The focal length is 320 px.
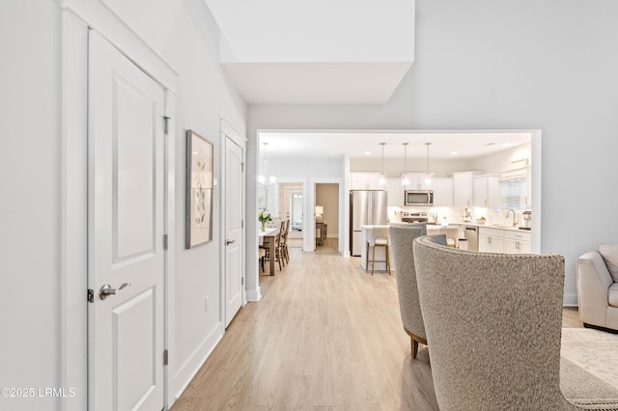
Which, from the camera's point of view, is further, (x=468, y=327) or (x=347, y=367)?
(x=347, y=367)

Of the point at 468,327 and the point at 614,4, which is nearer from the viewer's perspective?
the point at 468,327

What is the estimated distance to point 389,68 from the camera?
302 cm

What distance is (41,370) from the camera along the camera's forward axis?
1.10 metres

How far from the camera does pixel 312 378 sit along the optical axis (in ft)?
7.73

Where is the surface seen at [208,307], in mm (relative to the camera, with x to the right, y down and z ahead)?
(-868, 876, 2768)

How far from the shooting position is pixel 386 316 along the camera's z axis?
368 centimetres

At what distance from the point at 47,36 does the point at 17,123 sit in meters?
0.35

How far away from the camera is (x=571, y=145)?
12.8 ft

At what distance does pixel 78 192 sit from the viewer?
4.14 ft

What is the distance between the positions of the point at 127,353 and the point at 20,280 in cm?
76

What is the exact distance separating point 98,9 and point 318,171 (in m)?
7.71

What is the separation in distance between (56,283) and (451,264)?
1.43 meters

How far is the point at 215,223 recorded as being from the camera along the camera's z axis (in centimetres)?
297

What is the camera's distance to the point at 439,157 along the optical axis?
28.1 ft

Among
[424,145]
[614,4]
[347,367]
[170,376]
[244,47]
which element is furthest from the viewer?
[424,145]

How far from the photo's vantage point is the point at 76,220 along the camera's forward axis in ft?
4.12

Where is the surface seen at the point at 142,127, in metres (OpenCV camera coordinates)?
(-0.89, -0.42, 1.72)

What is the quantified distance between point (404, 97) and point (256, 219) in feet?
7.91

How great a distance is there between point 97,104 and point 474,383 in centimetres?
182

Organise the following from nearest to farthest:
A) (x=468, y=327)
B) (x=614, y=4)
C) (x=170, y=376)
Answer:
(x=468, y=327)
(x=170, y=376)
(x=614, y=4)

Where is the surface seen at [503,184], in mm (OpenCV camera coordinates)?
(4418, -471, 7305)

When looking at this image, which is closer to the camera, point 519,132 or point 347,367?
point 347,367
